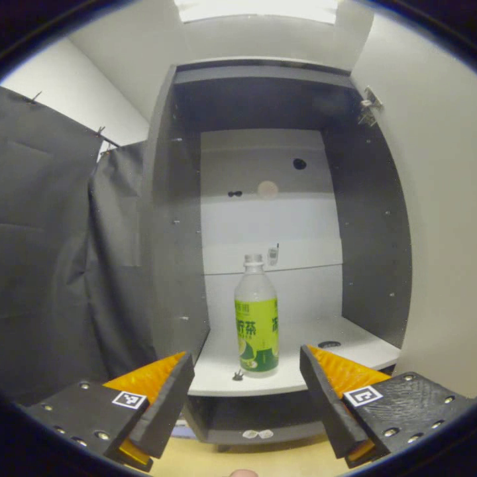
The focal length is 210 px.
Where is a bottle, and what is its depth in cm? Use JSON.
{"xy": [256, 317], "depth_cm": 26.9}
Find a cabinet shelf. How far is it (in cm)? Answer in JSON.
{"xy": [344, 338], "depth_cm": 35.8}
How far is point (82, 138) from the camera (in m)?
0.807
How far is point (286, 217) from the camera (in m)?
0.524
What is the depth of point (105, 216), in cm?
85.7
